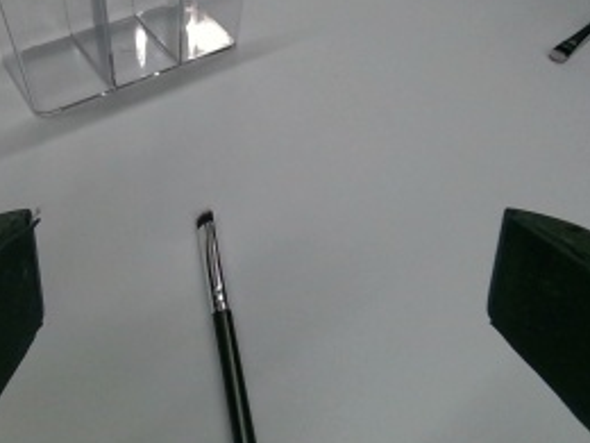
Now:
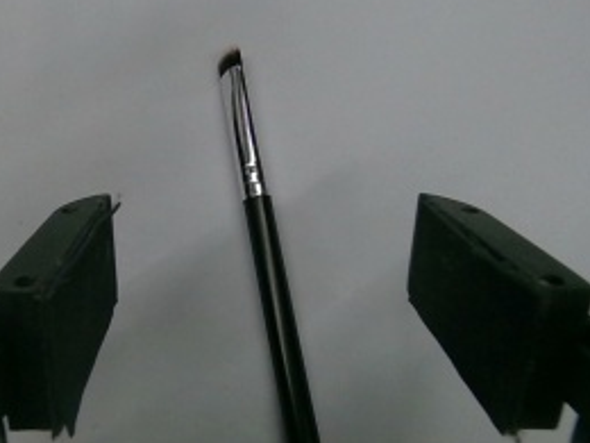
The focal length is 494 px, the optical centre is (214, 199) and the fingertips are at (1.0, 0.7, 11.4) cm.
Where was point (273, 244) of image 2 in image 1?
[233, 343]
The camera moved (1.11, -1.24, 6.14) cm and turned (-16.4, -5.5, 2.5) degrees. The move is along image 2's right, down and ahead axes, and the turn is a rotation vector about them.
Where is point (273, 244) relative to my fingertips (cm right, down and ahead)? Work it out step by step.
Match in image 1: (233, 343)
Lens distortion: small
With the camera's turn undone = (233, 343) rotated by (16.4, 5.5, -2.5) degrees = (282, 196)
Parallax in y = 196 - 244 = -48 px
Pixels from centre = 196 - 199 = -3 px
Depth = (focal length * move down - pixels from centre * move ahead) / parallax = (494 * (-1.24) - (-3) * 6.14) / (-48) = (-612.56 - (-18.42)) / (-48) = -594.14 / (-48) = 12.4 cm
Right of the camera = (x - centre x) * depth / focal length = (273 - 214) * 12.4 / 494 = 1.5 cm
Down from the camera = (y - centre y) * depth / focal length = (244 - 199) * 12.4 / 494 = 1.1 cm
From the fingertips = (right, down, depth) - fingertips = (1.5, 1.1, 12.4) - (1.0, 0.7, 11.4) = (0.5, 0.4, 1.0) cm
Would closing now pinch that exact spot? maybe
